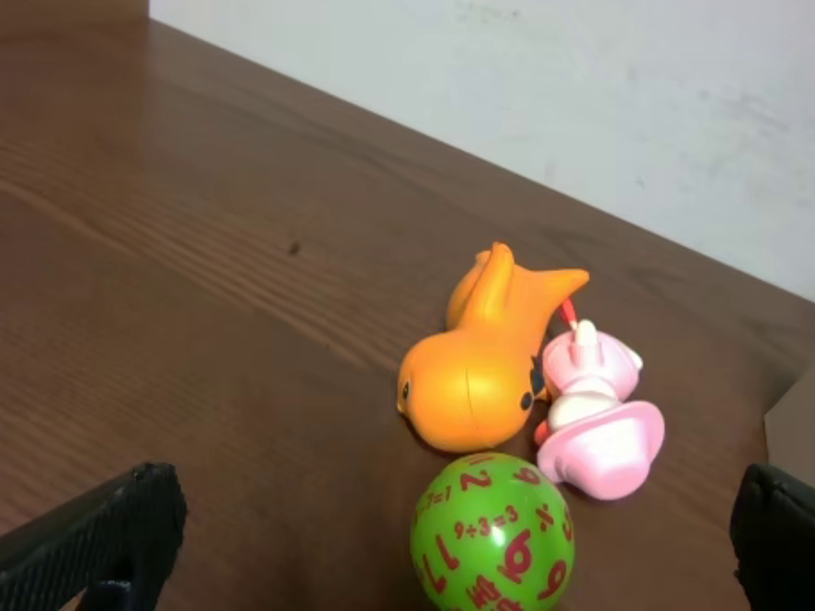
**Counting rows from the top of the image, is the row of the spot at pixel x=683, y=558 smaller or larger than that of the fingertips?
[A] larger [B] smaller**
[A] larger

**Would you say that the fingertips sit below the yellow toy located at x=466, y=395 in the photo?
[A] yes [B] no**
[A] yes

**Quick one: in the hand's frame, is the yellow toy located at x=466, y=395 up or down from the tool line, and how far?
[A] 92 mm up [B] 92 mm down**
[B] 92 mm down

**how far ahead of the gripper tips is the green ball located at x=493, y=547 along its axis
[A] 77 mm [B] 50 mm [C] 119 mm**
[A] 77 mm

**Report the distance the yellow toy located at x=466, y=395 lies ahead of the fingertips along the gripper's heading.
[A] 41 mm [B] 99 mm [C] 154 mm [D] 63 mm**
[C] 154 mm

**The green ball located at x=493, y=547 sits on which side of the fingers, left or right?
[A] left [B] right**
[B] right

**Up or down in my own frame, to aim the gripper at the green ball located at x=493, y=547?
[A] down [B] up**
[A] down

